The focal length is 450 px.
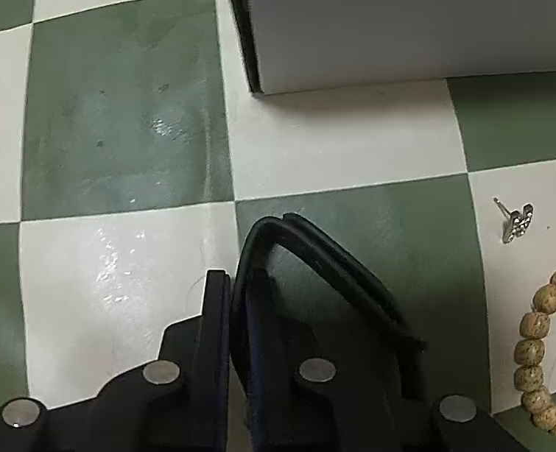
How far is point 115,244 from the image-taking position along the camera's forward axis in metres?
0.138

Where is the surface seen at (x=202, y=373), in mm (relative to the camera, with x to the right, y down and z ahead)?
(-13, 27, 79)

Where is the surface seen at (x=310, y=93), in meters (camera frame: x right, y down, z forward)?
(0.011, -0.043, 0.143)

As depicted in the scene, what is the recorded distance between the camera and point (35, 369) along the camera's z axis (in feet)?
0.435

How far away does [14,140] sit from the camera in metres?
0.142

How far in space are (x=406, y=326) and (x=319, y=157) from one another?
0.059 meters

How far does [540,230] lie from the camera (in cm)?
13.7

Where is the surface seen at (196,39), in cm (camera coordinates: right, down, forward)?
(-2.8, -6.4, 14.5)

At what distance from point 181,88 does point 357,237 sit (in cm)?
7.5

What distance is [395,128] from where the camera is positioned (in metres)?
0.141

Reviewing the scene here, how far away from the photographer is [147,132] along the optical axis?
14.2cm

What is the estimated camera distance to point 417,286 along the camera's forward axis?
13.5 centimetres

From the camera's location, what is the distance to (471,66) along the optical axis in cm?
13.4

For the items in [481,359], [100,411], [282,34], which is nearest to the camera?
[100,411]

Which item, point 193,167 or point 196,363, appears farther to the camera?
point 193,167

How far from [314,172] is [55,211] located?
0.087 metres

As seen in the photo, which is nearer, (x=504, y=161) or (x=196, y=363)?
(x=196, y=363)

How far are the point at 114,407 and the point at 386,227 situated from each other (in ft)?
0.320

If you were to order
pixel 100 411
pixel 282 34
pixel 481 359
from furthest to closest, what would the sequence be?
1. pixel 481 359
2. pixel 282 34
3. pixel 100 411

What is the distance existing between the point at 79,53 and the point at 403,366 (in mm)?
155

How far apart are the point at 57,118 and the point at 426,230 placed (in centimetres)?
13.0

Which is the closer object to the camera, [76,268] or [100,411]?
[100,411]

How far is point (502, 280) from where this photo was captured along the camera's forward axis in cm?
13.5
